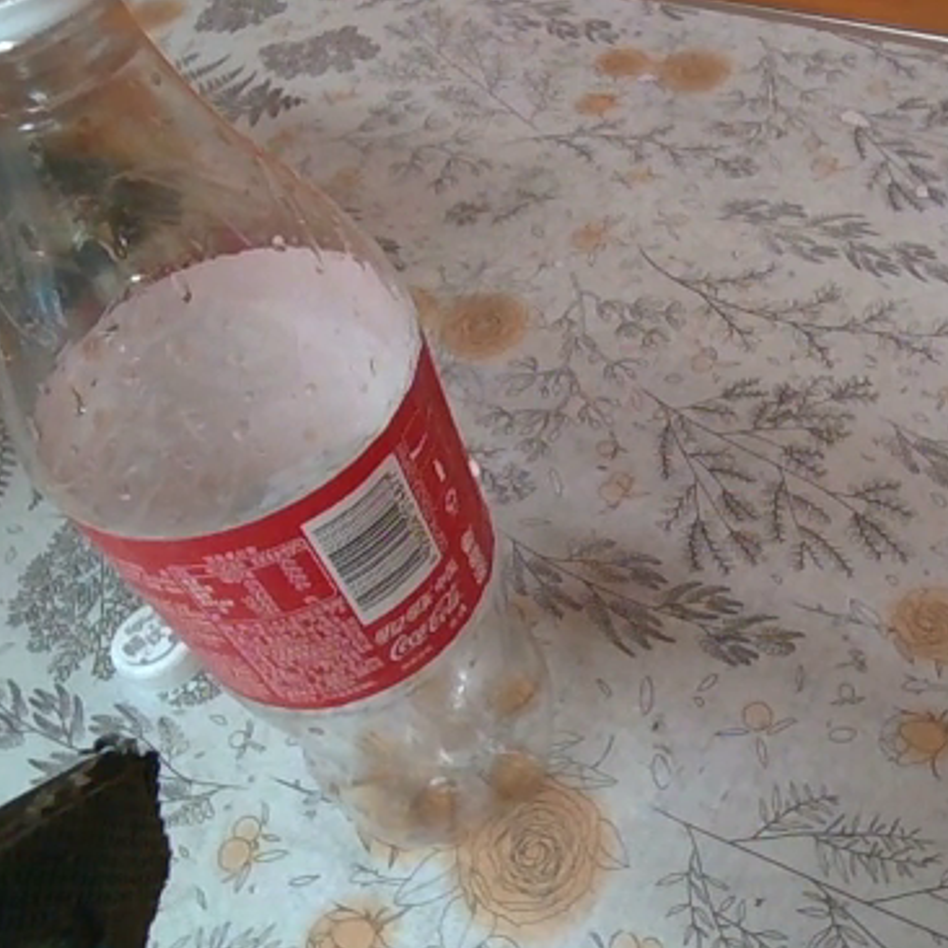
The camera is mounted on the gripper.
Is the direct distance between the red label and the gripper's fingertips over 5cm? yes
Would the fingertips stop short of the white cap at pixel column 146, row 654 with the gripper advancing 30cm? no
To bring the white cap at pixel column 146, row 654 to the red label, should the robot move it toward the left or the right side of the image? right
